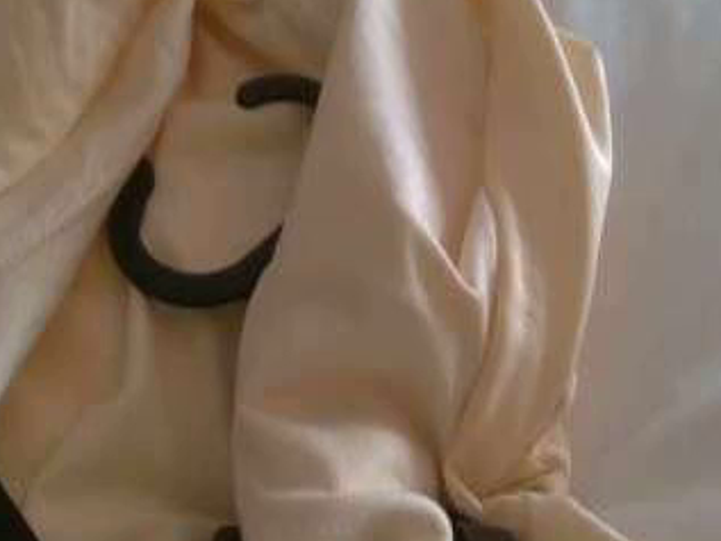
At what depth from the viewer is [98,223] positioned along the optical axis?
22.2cm

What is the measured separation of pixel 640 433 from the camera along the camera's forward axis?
20.9cm

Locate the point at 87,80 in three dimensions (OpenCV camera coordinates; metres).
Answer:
(-0.091, -0.047, 0.240)

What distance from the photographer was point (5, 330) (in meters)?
0.178

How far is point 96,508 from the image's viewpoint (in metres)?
0.185

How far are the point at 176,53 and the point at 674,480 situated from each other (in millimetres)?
192

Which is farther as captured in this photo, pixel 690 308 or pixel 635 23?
pixel 635 23

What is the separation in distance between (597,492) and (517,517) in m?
0.026

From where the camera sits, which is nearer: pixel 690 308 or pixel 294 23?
pixel 690 308

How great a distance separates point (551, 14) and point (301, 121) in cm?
11.2

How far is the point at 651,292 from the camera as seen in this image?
23.0 centimetres

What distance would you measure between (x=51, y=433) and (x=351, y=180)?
98 millimetres

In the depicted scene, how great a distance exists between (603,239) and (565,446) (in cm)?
6.0

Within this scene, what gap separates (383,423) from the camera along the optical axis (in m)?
0.192

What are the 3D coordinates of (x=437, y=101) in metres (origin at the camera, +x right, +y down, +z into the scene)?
(0.025, -0.042, 0.252)

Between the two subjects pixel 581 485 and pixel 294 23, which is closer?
pixel 581 485

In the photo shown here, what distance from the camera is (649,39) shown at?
0.301m

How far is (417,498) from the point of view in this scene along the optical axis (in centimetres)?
18.0

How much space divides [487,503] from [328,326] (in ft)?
0.178

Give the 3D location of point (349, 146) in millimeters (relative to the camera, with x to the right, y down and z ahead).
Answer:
(-4, -27, 216)

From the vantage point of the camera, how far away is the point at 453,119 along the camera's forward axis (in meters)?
0.252
